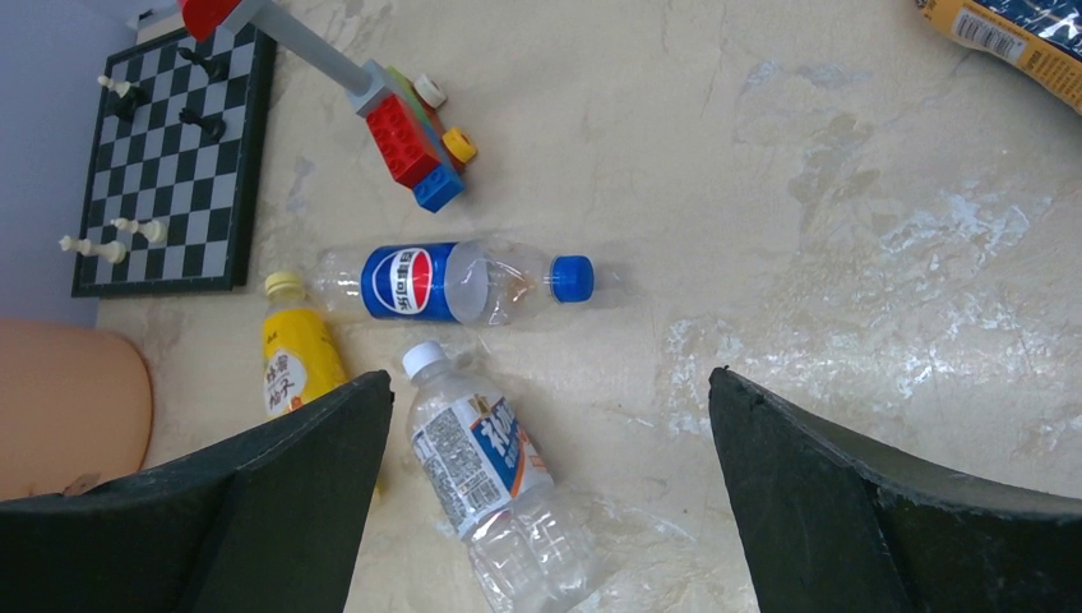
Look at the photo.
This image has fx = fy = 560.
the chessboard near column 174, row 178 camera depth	23.8 in
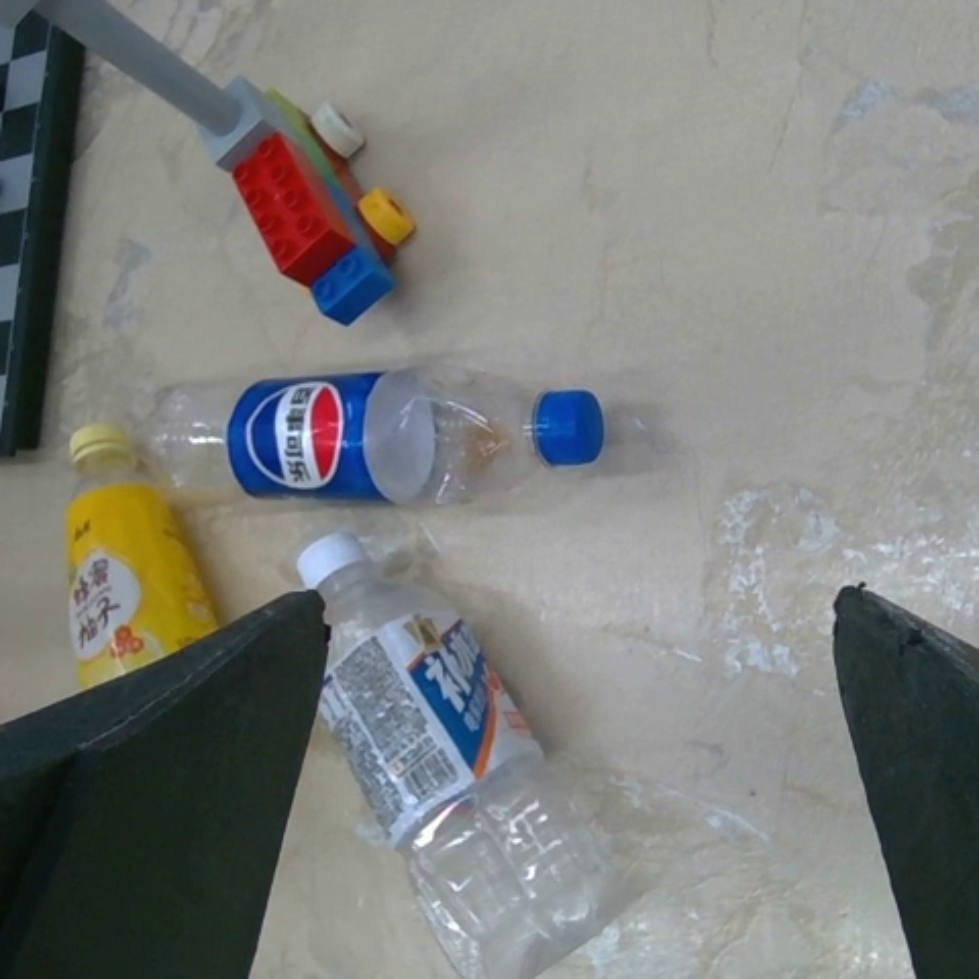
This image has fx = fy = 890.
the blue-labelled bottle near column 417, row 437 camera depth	14.2 in
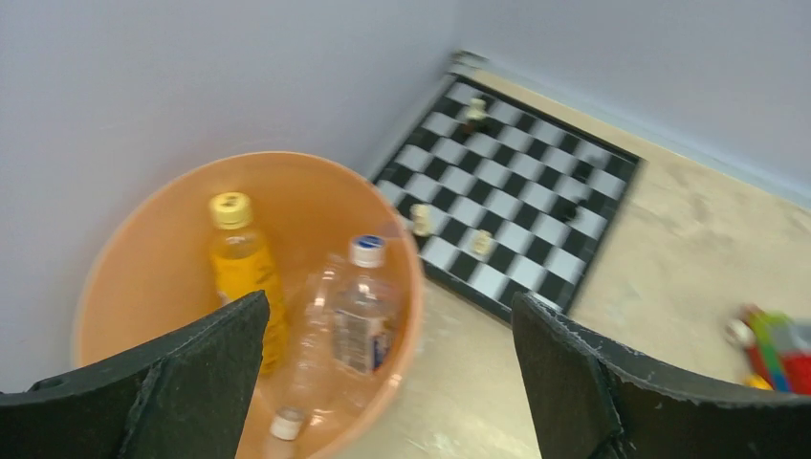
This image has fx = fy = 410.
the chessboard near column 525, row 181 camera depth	22.6 in
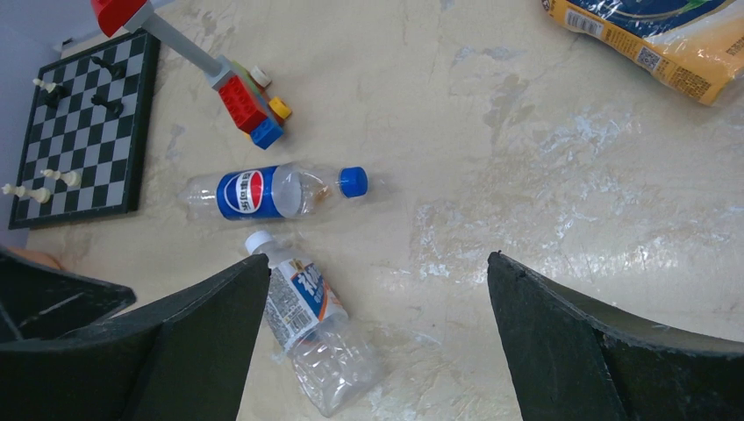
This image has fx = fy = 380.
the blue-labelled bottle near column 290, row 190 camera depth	15.4 in
